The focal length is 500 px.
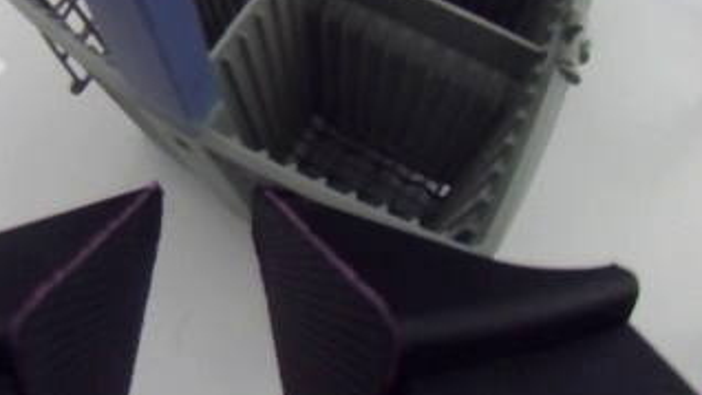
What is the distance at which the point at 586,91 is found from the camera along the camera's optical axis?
238mm

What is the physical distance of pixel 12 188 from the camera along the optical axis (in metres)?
0.21

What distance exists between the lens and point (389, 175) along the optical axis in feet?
0.72

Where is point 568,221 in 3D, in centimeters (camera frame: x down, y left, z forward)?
(1.6, -10.3, 22.1)

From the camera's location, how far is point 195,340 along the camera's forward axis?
7.96 inches

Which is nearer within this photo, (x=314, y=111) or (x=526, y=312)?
(x=526, y=312)

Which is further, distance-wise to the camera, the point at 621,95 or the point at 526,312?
the point at 621,95

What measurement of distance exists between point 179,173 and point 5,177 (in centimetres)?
9.8

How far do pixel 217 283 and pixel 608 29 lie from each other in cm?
24.3

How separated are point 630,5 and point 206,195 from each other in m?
0.26

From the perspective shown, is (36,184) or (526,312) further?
(36,184)

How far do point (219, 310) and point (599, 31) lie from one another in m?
0.24

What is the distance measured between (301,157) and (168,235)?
2.69 inches

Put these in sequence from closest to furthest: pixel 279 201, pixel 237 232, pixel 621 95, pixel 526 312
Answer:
1. pixel 526 312
2. pixel 279 201
3. pixel 237 232
4. pixel 621 95

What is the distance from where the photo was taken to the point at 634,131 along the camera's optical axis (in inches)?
9.19

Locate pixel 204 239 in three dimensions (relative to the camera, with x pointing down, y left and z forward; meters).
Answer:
(0.019, 0.063, 0.213)

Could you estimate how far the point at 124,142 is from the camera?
0.22m

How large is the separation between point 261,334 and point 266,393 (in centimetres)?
2.6

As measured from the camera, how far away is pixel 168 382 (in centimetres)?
19.7

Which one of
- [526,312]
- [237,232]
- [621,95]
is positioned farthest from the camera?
[621,95]

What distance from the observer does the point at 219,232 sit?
21.5 cm

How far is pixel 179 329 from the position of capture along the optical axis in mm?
203

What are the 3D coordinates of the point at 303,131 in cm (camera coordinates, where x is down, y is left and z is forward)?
(-2.9, 2.1, 22.0)
